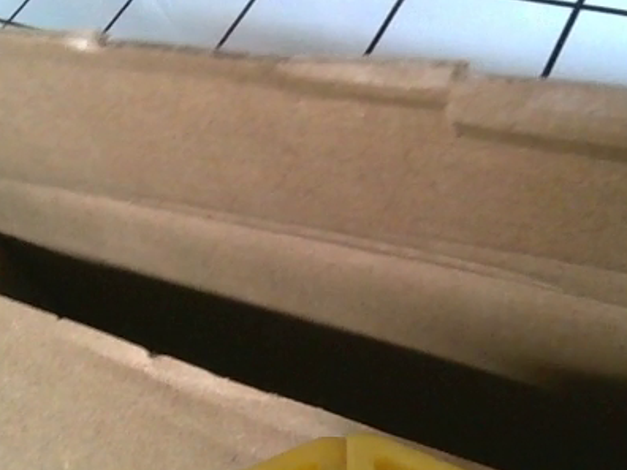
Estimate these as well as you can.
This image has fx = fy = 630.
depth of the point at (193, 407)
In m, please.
about 0.113 meters

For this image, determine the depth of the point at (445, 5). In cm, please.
about 36.0 centimeters

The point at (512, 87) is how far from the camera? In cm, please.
about 7.4 centimeters

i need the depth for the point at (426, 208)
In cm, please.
about 10.1 centimeters

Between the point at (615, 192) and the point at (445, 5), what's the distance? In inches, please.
about 12.2 inches

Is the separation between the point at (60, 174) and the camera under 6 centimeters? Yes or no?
no

